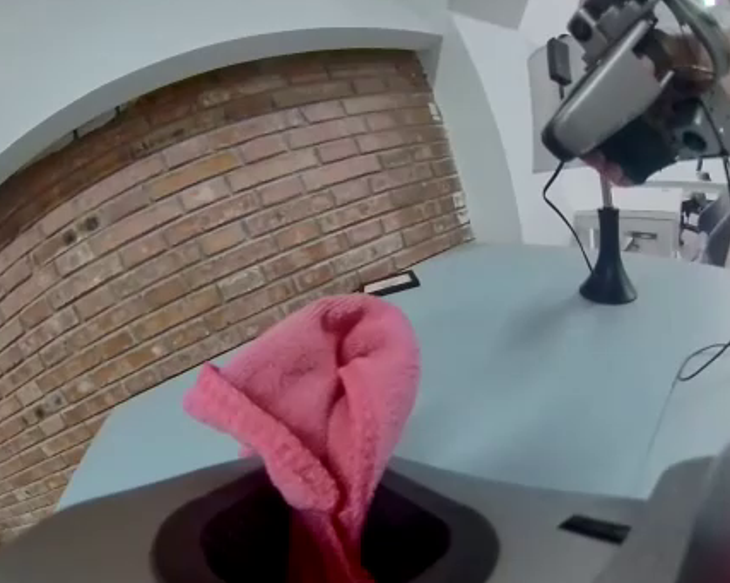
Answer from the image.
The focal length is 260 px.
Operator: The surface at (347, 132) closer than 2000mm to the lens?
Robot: yes
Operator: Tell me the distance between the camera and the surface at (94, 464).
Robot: 241mm
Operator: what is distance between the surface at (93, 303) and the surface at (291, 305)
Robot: 521mm
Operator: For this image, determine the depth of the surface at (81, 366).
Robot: 394mm
